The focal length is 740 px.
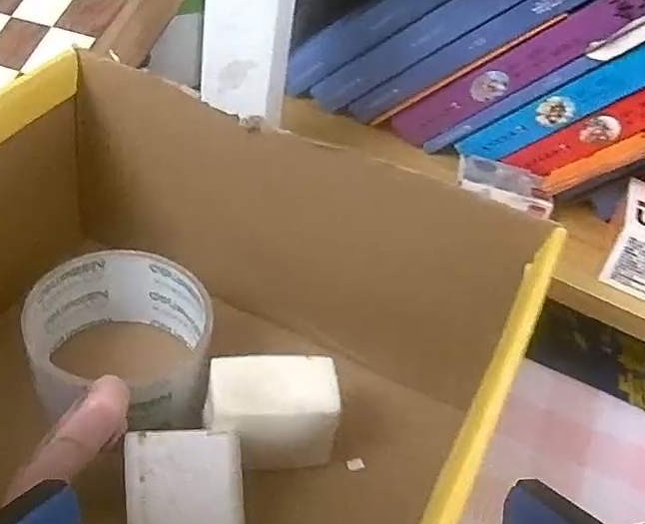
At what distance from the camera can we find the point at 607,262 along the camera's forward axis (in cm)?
37.2

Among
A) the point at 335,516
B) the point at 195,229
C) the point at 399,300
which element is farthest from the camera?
the point at 195,229

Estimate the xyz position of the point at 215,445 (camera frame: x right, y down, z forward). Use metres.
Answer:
(-0.039, 0.066, 0.262)

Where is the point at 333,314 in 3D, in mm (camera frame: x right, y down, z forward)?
(5, 25, 351)

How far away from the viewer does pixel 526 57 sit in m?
0.39

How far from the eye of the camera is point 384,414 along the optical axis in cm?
34.3

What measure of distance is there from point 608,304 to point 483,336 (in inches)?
3.84

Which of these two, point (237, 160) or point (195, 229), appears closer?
point (237, 160)

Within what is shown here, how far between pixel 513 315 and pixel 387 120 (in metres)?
0.23

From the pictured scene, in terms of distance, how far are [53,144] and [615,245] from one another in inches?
11.24

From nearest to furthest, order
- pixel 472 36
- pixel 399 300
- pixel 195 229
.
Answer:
pixel 399 300, pixel 195 229, pixel 472 36

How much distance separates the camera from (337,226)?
31.9 centimetres

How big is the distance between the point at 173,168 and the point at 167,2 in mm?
121

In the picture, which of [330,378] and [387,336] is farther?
[387,336]

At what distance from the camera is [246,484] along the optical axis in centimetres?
30.4

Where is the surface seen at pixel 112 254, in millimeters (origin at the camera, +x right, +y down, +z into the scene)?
(-96, -4, 332)

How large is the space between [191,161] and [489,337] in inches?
6.09

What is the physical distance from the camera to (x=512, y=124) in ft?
1.35

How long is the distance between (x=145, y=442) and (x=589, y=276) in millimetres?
248

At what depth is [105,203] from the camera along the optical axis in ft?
1.23

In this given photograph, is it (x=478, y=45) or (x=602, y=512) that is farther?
(x=478, y=45)

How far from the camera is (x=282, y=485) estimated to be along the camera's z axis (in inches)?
12.07

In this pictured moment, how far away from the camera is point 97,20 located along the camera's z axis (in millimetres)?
359
